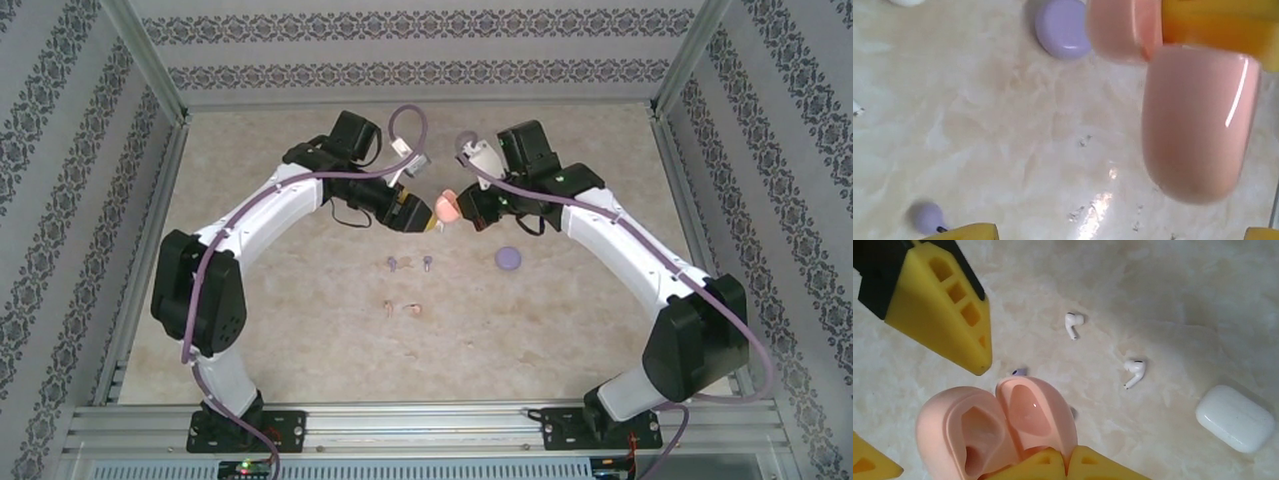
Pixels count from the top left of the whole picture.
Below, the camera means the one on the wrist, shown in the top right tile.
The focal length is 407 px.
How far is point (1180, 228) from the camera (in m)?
0.335
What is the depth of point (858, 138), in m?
0.223
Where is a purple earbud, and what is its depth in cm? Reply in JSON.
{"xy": [927, 215], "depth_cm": 22.6}
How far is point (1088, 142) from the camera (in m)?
0.305
